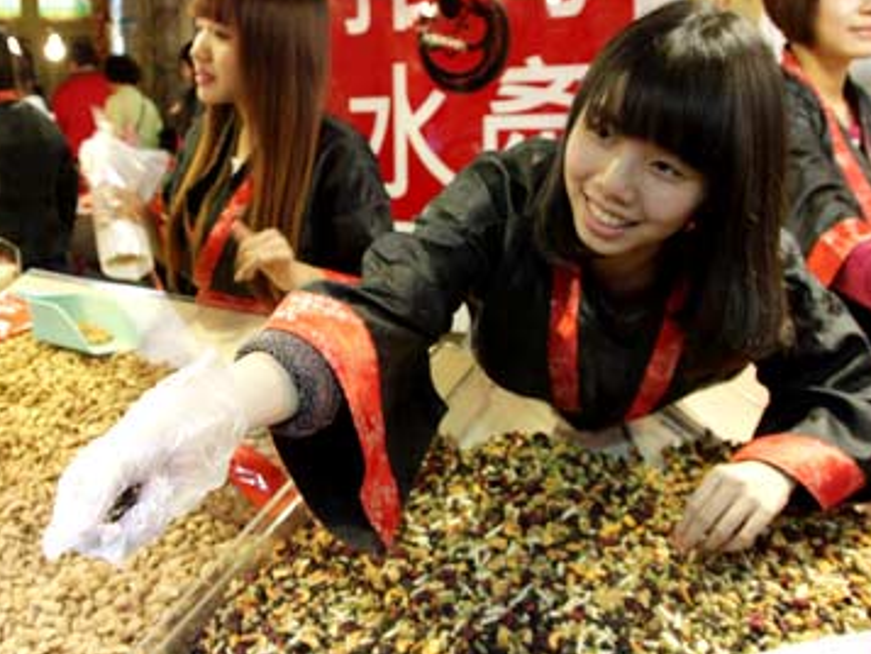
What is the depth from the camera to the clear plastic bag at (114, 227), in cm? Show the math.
Opposite edges: (98, 112), (139, 280)
Physical size parallel to the image plane ≈ 32.3 cm
Size in the image = √((139 - 98)² + (280 - 112)²) = 173 px
Focal length ≈ 1030 px
Distance = focal length · physical size / size in the image = 1030 · 32.3 / 173 = 192.3 cm
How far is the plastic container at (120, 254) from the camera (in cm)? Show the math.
Opposite edges: (124, 218), (124, 281)
Physical size parallel to the image plane ≈ 11.9 cm
Size in the image = 281 - 218 = 63 px
Distance = focal length · physical size / size in the image = 1030 · 11.9 / 63 = 194.6 cm
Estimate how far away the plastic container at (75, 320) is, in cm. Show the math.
Opposite edges: (30, 324), (135, 324)
Physical size parallel to the image plane ≈ 19.2 cm
Size in the image = 135 - 30 = 105 px
Distance = focal length · physical size / size in the image = 1030 · 19.2 / 105 = 188.3 cm
